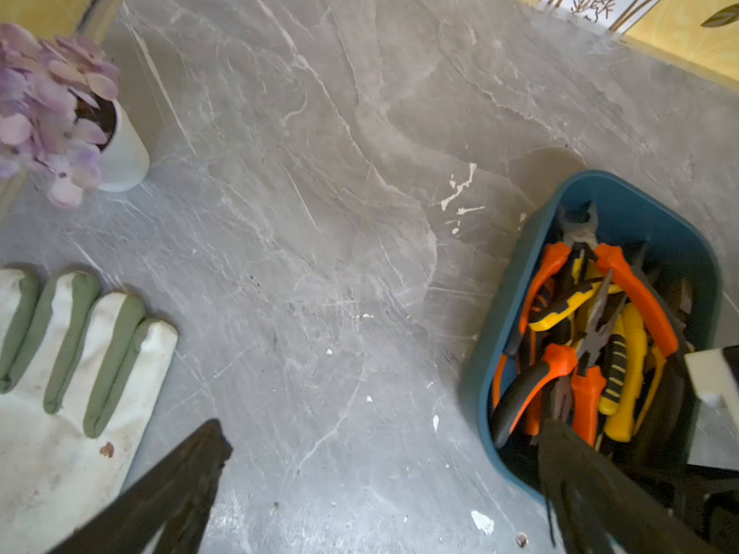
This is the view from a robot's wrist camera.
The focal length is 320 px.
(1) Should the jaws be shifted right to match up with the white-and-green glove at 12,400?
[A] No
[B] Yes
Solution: A
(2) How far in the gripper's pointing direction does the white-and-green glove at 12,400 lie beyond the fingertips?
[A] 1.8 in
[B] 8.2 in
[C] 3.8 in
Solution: C
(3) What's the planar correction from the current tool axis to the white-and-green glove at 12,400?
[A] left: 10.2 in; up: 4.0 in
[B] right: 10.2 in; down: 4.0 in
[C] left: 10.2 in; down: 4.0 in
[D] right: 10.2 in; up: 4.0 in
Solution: C
